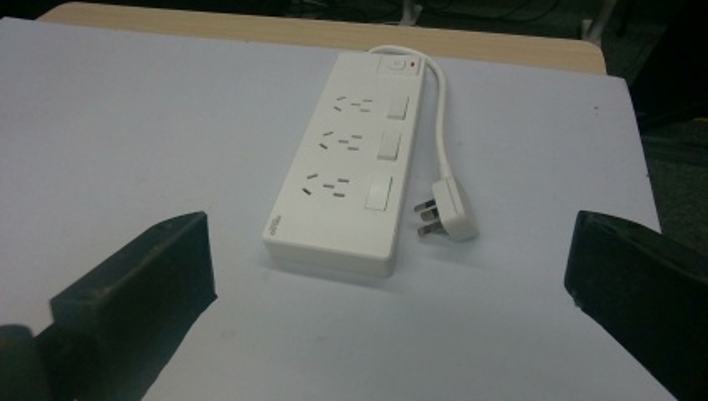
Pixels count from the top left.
**Question:** To reach the plug, which way would the power strip need to slide across the image, right or left?
**Answer:** right

**Question:** With the gripper fingers opening to 6 centimeters, is the power strip too wide to fit between them?
**Answer:** yes

